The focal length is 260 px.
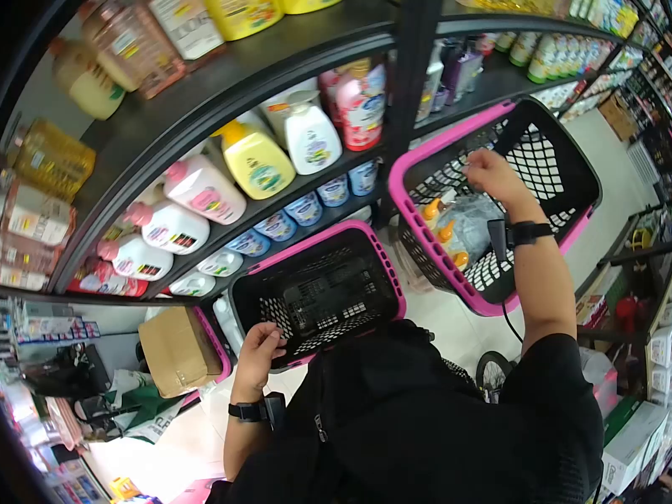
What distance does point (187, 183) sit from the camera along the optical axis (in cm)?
38.6

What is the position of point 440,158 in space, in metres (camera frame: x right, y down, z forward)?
(0.251, -0.229, 0.568)

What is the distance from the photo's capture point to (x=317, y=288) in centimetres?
125.9

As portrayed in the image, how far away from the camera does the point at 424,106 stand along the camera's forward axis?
0.519m

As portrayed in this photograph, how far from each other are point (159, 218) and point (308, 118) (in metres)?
0.348

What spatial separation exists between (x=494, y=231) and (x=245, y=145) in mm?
441

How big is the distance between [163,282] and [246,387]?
42.0 centimetres

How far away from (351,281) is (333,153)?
2.707ft

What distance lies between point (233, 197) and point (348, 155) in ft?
0.924

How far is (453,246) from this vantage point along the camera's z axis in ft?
2.758

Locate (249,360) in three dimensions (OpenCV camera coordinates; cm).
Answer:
(-15.0, 18.3, 39.5)

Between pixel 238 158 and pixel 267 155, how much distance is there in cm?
6.1

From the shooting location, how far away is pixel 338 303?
127.5cm

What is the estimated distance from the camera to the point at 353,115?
1.442 ft

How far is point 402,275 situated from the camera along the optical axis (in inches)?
49.65

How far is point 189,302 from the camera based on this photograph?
2.900 ft

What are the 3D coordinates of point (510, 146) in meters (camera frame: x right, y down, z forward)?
(0.544, -0.337, 0.630)

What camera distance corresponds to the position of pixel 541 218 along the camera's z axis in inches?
11.58
